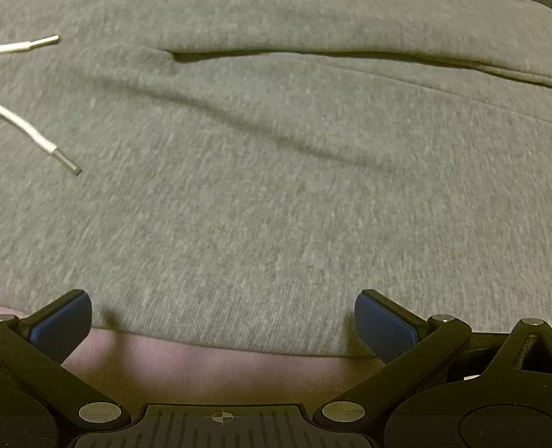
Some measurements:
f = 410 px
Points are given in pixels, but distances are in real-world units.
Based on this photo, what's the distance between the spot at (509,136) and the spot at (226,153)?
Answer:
22 centimetres.
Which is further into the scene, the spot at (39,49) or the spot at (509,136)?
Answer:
The spot at (509,136).
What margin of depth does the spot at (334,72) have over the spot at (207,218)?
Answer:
7 centimetres.
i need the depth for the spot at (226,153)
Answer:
23 centimetres.
